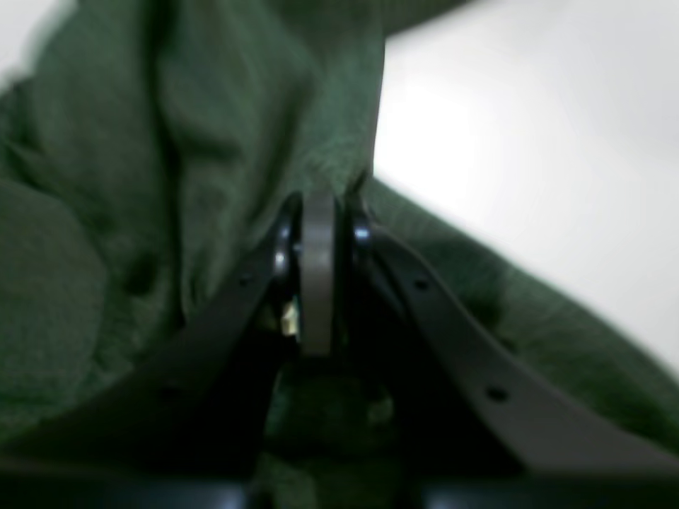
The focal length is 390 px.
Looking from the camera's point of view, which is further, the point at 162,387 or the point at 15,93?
the point at 15,93

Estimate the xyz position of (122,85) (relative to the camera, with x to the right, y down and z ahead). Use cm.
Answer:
(-7.1, -5.6, 12.6)

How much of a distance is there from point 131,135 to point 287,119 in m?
0.054

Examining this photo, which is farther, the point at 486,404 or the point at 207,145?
the point at 207,145

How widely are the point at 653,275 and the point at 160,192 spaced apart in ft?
0.519

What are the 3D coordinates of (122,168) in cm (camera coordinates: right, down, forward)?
(-7.3, -2.9, 12.9)

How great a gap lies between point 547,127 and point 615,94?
0.065 feet

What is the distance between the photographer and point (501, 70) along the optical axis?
0.118 m

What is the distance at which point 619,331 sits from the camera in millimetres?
114

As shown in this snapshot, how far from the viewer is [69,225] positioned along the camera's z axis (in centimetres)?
14.1

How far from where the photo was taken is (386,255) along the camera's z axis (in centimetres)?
9.2

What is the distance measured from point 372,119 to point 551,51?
56 mm

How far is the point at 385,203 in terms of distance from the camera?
12.1cm

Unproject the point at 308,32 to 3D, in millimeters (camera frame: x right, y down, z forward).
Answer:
(-9, -68, 118)

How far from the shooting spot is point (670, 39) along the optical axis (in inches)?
4.28

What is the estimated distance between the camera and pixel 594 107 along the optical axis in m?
0.115

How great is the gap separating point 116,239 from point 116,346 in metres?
0.039

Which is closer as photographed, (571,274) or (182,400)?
(182,400)

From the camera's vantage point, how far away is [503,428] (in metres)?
0.051

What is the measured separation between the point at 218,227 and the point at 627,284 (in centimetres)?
13.0

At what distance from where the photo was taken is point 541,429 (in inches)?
1.99
